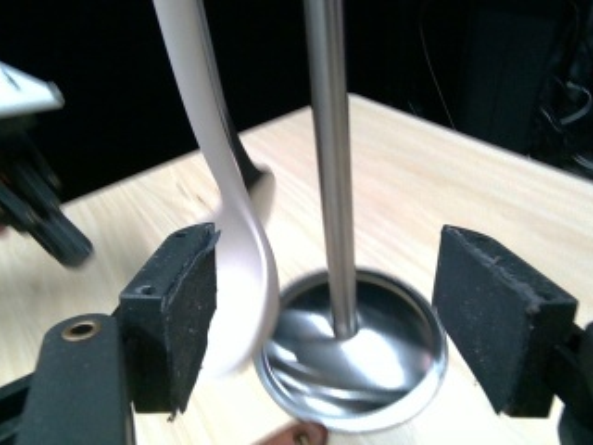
Need depth of the pole at pixel [330, 139] from the camera.
That's 0.203 m.
Check which of the spot at [15, 227] and the spot at [164, 295] is farther from the camera.
It's the spot at [15, 227].
If I'm looking through this camera, how far away is the spot at [510, 58]?
Its depth is about 1.196 m.
Identify the one closer to the camera: the spot at [58, 280] or the spot at [432, 329].
Closer: the spot at [432, 329]
Which one is closer up, the spot at [428, 369] or the spot at [540, 54]?
Pretty sure it's the spot at [428, 369].
